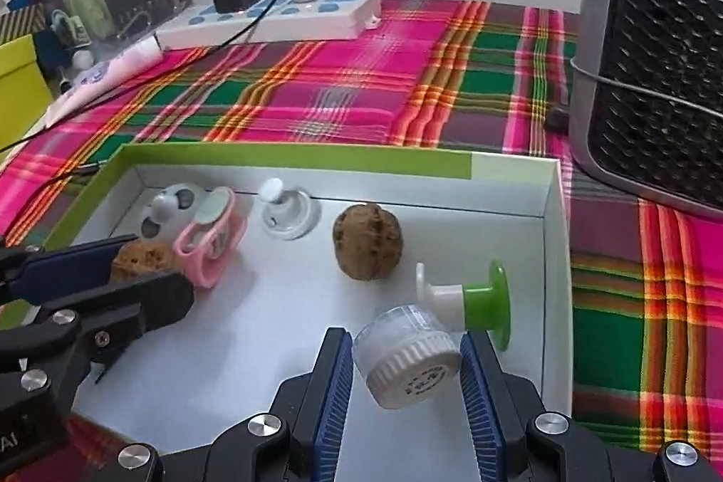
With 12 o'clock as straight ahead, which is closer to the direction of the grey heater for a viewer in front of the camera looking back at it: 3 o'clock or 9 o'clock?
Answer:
9 o'clock
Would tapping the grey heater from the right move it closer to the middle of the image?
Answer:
Yes
